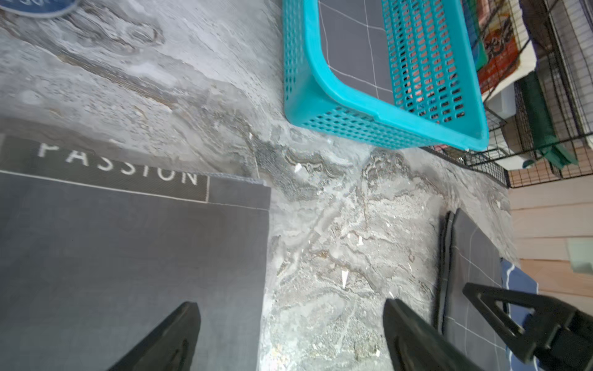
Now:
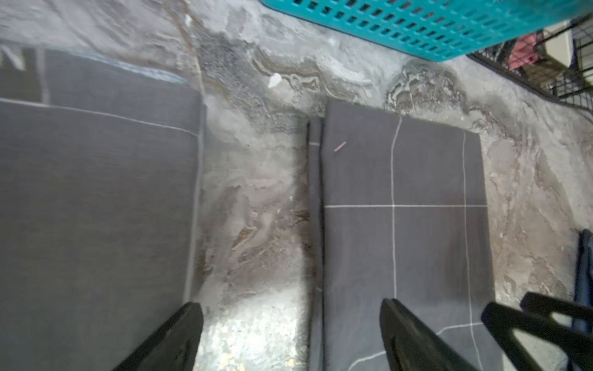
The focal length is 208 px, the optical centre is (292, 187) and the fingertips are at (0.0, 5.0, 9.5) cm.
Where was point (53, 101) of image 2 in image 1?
[210, 200]
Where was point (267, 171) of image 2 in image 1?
[295, 225]
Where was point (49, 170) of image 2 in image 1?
[207, 235]
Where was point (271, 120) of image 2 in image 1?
[296, 192]
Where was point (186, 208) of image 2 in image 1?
[264, 253]
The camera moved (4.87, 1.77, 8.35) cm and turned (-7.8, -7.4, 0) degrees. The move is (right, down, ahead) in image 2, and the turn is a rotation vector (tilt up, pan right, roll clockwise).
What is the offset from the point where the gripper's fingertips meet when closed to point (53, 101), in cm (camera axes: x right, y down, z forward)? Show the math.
Same point in image 1: (210, 200)
Lens distortion: small
Corrected for the turn = (210, 200) rotated by (7.8, 7.4, 0) degrees = (240, 172)
Shift in x = 240 − 53 = 187 px
Pixels from centre = 240 − 292 = -52 px
Depth = (focal length × move right − pixels from centre × move ahead) / shift = (208 × 4.87 − (-52) × 8.35) / 187 = (1012.96 − (-434.2)) / 187 = 1447.16 / 187 = 7.7 cm
Right of the camera ≈ -8.9 cm
Down from the camera ≈ -3.0 cm
Offset = (right, down, depth) − fingertips = (-8.9, -3.0, 7.7) − (0.0, 5.0, 9.5) = (-8.9, -8.0, -1.8) cm
Is that point where the fingertips would close? no
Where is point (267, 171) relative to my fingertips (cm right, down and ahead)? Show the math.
Same point in image 1: (295, 225)
Lens distortion: small
Corrected for the turn = (295, 225) rotated by (7.8, 7.4, 0) degrees = (322, 196)
Shift in x = 322 − 267 = 55 px
Pixels from centre = 322 − 292 = 30 px
Depth = (focal length × move right − pixels from centre × move ahead) / shift = (208 × 4.87 − 30 × 8.35) / 55 = (1012.96 − 250.5) / 55 = 762.46 / 55 = 13.9 cm
Right of the camera = (x − centre x) × depth / focal length = (267 − 292) × 13.9 / 208 = -1.7 cm
Down from the camera = (y − centre y) × depth / focal length = (171 − 187) × 13.9 / 208 = -1.1 cm
Offset = (right, down, depth) − fingertips = (-1.7, -1.1, 13.9) − (0.0, 5.0, 9.5) = (-1.7, -6.1, 4.4) cm
Is that point where the fingertips would close? no
